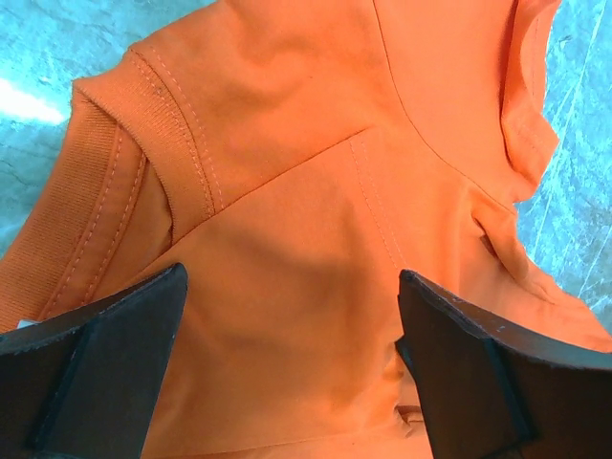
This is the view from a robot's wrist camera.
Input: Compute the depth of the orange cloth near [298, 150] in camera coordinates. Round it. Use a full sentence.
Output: The camera is separated from the orange cloth by 18 cm.
